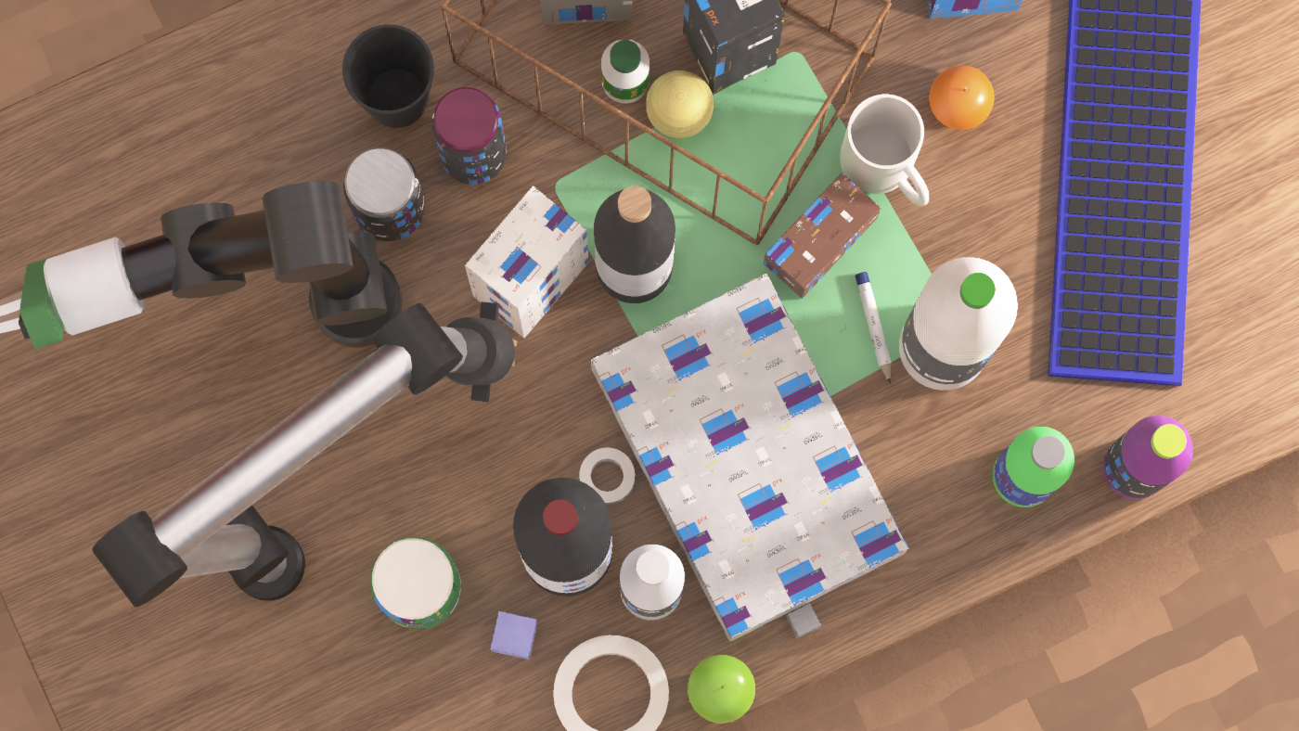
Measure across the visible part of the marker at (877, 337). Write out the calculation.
Actual span ≈ 11.1 cm
Opposite edges: (860, 273), (890, 383)
Apparent span = √((890 - 860)² + (383 - 273)²) = 114 px
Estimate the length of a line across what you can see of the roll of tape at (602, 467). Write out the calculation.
Actual span ≈ 5.5 cm
Opposite edges: (588, 454), (630, 492)
Apparent span = √((630 - 588)² + (492 - 454)²) = 57 px
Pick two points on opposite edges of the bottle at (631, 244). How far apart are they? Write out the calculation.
Actual span ≈ 7.3 cm
Opposite edges: (595, 244), (674, 244)
Apparent span = 674 - 595 = 79 px
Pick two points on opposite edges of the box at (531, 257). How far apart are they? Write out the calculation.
Actual span ≈ 10.8 cm
Opposite edges: (493, 302), (568, 215)
Apparent span = √((568 - 493)² + (302 - 215)²) = 115 px
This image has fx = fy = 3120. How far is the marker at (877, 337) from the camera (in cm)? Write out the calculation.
Distance from the camera = focal length · actual span / apparent span = 3120 · 11.1 / 114 = 303.8 cm
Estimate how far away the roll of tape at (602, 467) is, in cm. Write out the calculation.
Distance from the camera = focal length · actual span / apparent span = 3120 · 5.5 / 57 = 301.1 cm
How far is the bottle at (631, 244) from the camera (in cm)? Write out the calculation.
Distance from the camera = focal length · actual span / apparent span = 3120 · 7.3 / 79 = 288.3 cm
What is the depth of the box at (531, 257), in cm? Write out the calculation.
Distance from the camera = focal length · actual span / apparent span = 3120 · 10.8 / 115 = 293.0 cm
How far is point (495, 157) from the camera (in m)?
3.016
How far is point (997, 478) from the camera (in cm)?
300.7
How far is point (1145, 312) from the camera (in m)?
3.054
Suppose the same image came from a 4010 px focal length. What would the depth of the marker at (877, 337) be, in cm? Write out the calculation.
Distance from the camera = focal length · actual span / apparent span = 4010 · 11.1 / 114 = 390.4 cm
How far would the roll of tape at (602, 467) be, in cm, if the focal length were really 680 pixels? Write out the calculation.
Distance from the camera = focal length · actual span / apparent span = 680 · 5.5 / 57 = 65.6 cm
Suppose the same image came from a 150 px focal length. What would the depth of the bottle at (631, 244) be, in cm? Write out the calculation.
Distance from the camera = focal length · actual span / apparent span = 150 · 7.3 / 79 = 13.9 cm
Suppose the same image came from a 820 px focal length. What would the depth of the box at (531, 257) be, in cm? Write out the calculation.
Distance from the camera = focal length · actual span / apparent span = 820 · 10.8 / 115 = 77.0 cm
